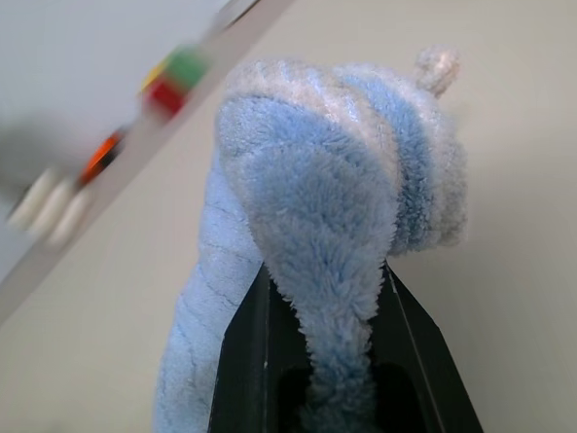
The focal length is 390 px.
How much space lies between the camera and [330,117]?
66 millimetres

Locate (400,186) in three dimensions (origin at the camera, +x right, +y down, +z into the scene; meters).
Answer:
(0.022, -0.006, 0.075)

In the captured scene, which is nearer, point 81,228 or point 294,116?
point 294,116

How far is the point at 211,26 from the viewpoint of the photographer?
553mm

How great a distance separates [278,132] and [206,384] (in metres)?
0.071

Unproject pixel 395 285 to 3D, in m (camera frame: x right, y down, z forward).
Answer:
(0.019, 0.012, 0.069)

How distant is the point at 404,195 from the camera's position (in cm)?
7.7

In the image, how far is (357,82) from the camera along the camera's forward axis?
0.269 ft

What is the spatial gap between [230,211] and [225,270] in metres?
0.017

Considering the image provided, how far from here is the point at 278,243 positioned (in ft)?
0.204

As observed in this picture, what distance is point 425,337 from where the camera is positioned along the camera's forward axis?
6.2 centimetres

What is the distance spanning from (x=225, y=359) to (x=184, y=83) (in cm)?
47.5

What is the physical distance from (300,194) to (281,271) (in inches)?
0.51

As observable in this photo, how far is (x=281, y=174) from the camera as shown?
0.064m

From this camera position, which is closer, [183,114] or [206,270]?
[206,270]

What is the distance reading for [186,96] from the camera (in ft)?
1.557

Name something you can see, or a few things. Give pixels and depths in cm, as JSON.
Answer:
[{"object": "cloth", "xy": [330, 206], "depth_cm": 6.2}]

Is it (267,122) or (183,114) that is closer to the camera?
(267,122)
